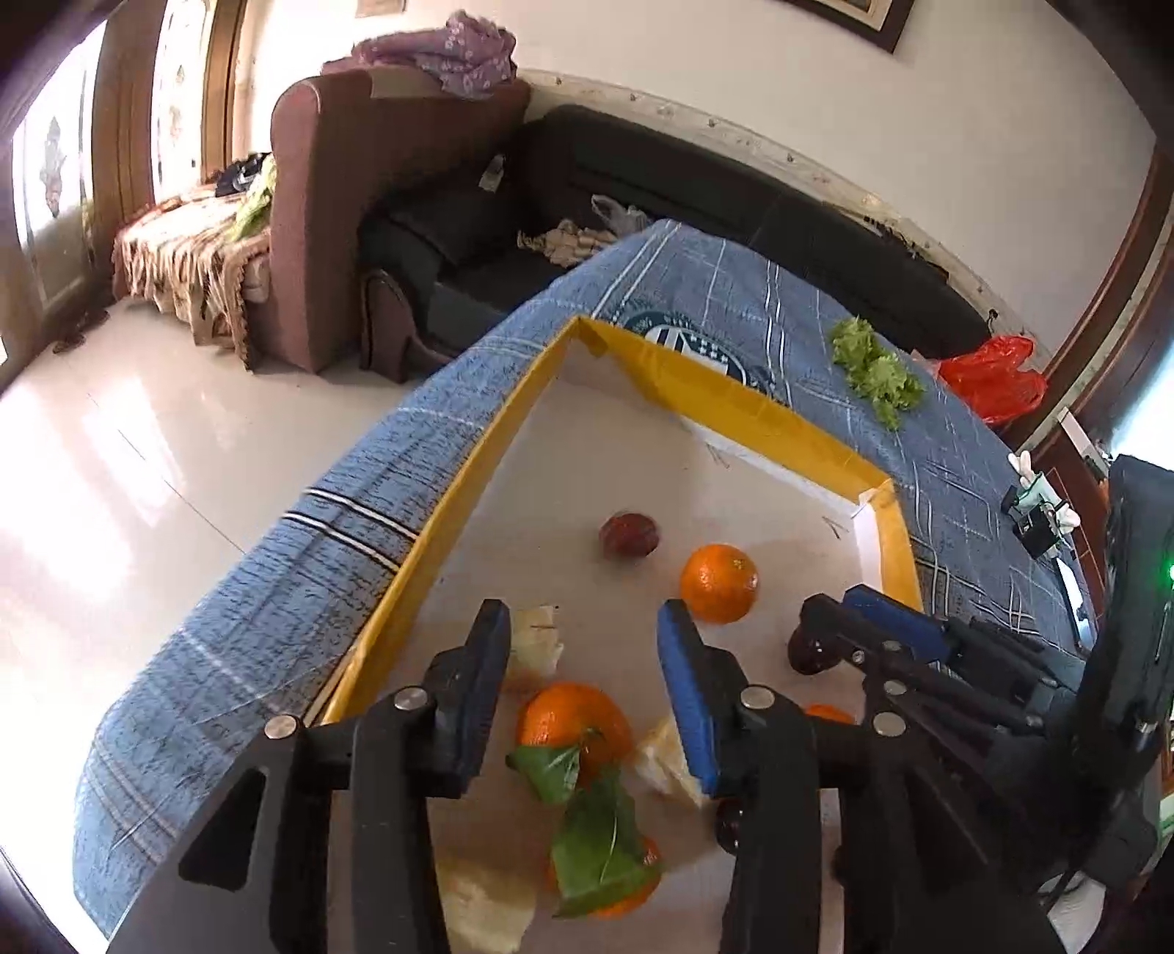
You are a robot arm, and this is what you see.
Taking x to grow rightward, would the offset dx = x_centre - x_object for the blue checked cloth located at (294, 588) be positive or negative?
Positive.
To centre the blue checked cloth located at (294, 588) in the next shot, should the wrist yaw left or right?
Left.
